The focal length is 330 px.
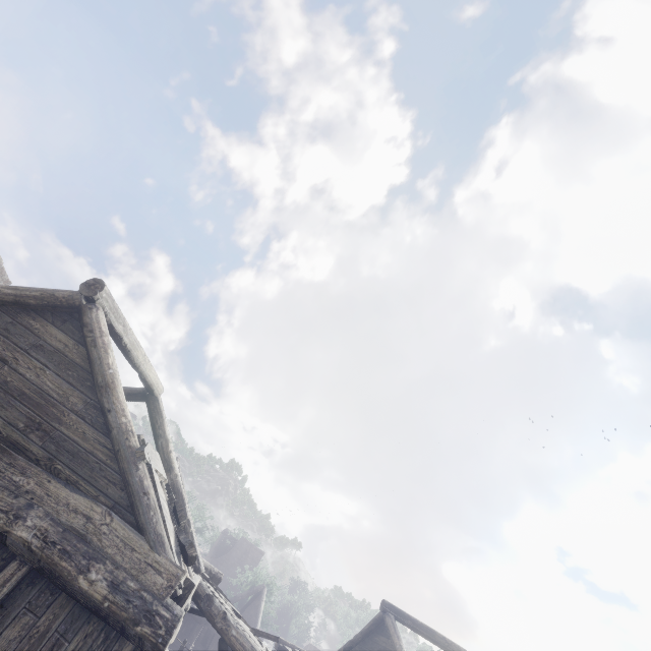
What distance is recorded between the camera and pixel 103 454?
17.0ft

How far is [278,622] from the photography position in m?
51.5

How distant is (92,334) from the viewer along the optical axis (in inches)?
233

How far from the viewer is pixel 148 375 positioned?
9141 millimetres

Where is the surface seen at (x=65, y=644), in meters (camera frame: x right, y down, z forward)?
(-3.09, 3.79, 3.87)

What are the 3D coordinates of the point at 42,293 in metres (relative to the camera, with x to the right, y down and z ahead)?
(-5.27, -0.60, 6.05)

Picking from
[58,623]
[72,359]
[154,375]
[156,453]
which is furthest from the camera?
[154,375]

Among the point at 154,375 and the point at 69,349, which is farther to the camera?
the point at 154,375

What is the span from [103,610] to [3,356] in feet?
14.2

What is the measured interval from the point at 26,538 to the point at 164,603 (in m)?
1.96

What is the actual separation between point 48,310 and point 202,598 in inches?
301

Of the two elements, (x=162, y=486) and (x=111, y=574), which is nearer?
(x=111, y=574)

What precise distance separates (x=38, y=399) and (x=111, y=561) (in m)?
2.85

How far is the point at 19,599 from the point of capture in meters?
3.98

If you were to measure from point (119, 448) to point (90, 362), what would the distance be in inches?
66.3

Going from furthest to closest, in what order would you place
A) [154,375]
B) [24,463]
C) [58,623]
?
[154,375] → [24,463] → [58,623]

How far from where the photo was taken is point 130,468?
16.7 feet

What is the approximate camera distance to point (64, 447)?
510 centimetres

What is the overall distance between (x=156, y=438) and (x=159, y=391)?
4.64 feet

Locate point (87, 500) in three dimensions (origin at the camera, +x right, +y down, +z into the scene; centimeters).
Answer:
(-347, 256, 475)

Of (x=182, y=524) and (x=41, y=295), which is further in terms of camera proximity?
(x=182, y=524)

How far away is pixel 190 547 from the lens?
17.6 ft

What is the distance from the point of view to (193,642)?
21.6m
